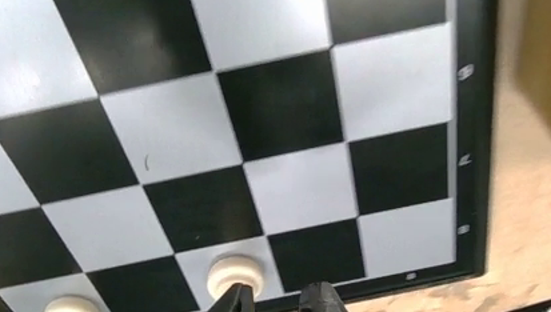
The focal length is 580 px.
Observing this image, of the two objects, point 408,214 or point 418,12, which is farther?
point 408,214

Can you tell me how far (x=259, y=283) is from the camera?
201 mm

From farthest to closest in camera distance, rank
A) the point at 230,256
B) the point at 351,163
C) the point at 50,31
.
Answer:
the point at 230,256 > the point at 351,163 > the point at 50,31

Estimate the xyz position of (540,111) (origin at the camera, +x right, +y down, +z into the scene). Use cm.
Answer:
(7.8, -1.3, 16.4)

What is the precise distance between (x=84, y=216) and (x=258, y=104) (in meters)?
0.07

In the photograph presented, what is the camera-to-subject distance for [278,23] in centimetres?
14.8

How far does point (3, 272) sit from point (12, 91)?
72mm

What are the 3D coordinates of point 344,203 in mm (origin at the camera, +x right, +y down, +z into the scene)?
(23, 16, 186)

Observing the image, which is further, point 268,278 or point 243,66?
point 268,278

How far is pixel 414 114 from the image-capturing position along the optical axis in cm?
16.7

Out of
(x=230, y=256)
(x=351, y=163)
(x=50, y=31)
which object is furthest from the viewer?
(x=230, y=256)

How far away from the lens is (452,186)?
0.18 m

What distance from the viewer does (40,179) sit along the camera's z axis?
17.2 centimetres

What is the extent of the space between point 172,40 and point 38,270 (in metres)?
0.10

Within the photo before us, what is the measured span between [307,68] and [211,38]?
2.6 cm

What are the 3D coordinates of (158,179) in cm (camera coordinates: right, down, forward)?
(-3.5, 0.7, 17.5)

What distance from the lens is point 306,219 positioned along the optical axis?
18.9 centimetres

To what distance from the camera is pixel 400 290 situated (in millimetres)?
215

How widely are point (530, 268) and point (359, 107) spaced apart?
13.0 cm

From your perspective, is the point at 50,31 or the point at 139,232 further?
the point at 139,232

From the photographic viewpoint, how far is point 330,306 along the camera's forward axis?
119 millimetres

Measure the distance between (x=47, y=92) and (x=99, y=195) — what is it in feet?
0.12

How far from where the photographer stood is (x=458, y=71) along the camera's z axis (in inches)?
6.26
